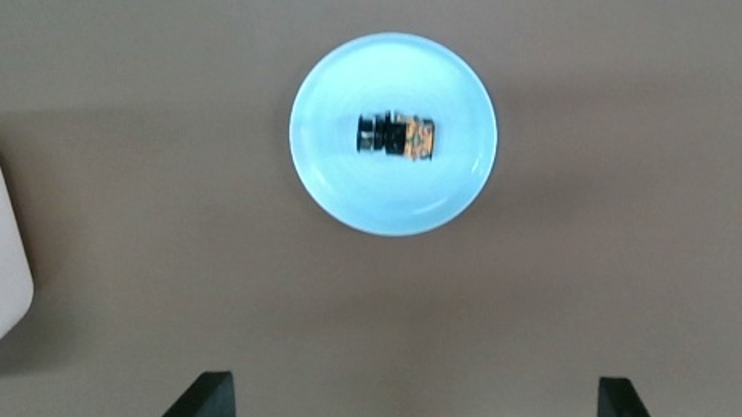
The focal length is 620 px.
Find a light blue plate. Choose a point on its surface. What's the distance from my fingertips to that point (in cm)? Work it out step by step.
Where the fingertips would meet: pixel (422, 392), depth: about 16.4 cm
Light blue plate: pixel (382, 195), depth: about 58.3 cm
Ahead = object depth - fingertip depth = 58.3 - 16.4 = 41.9 cm
Right of the fingertips: about -6.5 cm
Down from the fingertips: about -3.3 cm
Total distance = sqrt(ahead^2 + right^2 + down^2) = sqrt(41.9^2 + (-6.5)^2 + (-3.3)^2) = 42.5 cm
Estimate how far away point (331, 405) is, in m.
0.648
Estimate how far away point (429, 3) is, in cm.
54.2
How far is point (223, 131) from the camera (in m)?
0.561
